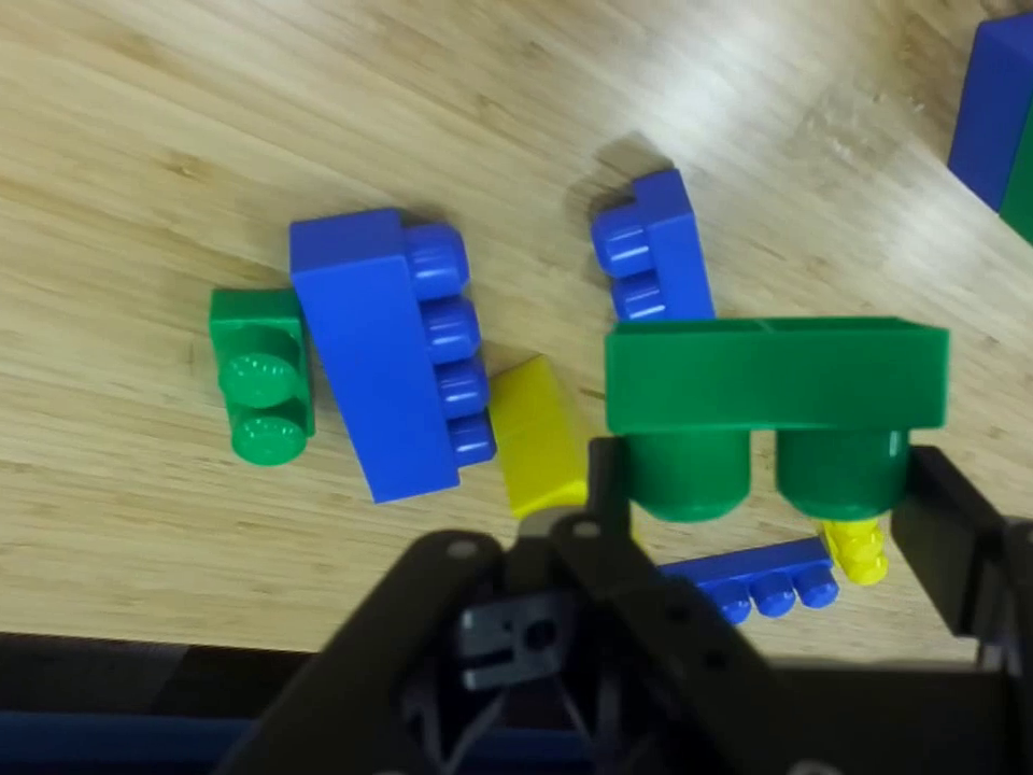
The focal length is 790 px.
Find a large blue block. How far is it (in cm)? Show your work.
Position in the image: (373, 356)
Edges: (322, 365), (480, 338)
Size in pixels = √((480 - 322)² + (365 - 338)²) = 160 px
Physical size ≈ 5.7 cm
Depth = focal length × physical size / size in pixels = 790 × 5.7 / 160 = 28.1 cm
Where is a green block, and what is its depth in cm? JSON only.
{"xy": [777, 376], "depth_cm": 13.5}
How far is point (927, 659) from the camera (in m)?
0.763
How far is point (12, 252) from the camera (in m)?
0.257
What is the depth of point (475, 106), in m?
0.266
